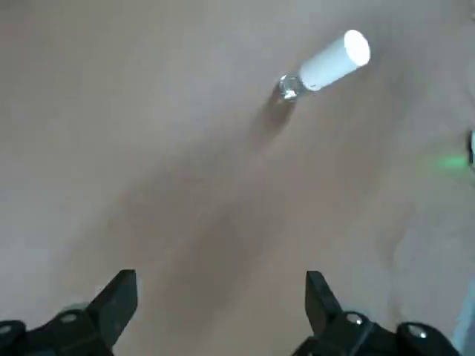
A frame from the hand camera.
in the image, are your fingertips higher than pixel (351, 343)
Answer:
yes
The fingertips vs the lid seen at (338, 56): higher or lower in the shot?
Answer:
lower
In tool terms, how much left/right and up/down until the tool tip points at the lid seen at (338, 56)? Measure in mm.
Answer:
right: 164 mm and up: 214 mm
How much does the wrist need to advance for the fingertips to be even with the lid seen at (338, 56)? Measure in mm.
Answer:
343 mm
